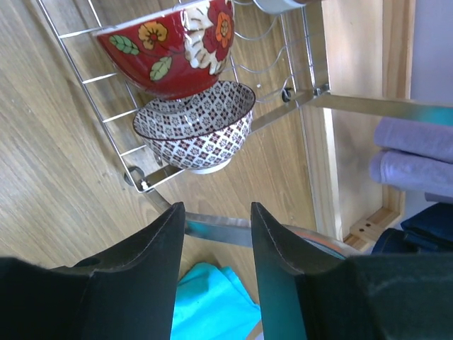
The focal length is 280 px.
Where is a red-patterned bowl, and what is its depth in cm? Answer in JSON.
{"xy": [172, 52], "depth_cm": 19.0}
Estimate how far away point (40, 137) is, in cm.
28.2
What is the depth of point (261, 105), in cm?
41.7
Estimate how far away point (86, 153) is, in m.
0.309
